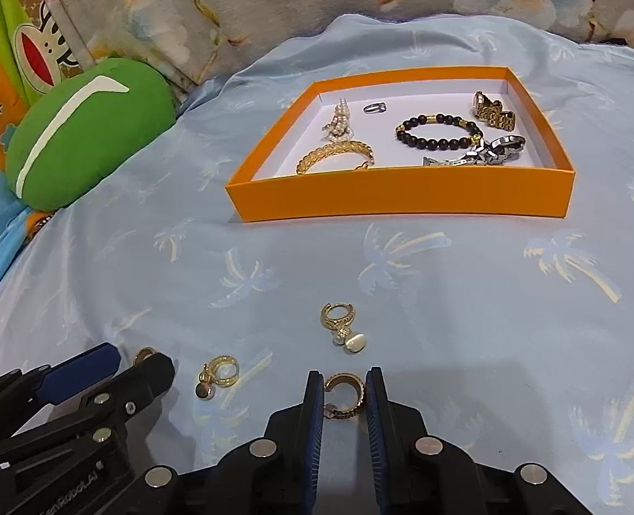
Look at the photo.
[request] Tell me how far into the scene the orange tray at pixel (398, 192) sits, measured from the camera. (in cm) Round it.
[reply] Its depth is about 18 centimetres.
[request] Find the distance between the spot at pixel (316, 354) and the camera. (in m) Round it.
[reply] Somewhere near 0.14 metres.
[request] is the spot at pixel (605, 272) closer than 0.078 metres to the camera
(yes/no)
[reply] No
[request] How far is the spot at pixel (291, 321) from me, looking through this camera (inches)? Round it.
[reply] That's 6 inches.
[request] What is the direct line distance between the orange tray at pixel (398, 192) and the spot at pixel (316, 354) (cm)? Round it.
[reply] They're about 10 centimetres apart.
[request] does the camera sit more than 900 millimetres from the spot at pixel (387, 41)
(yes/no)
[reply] No
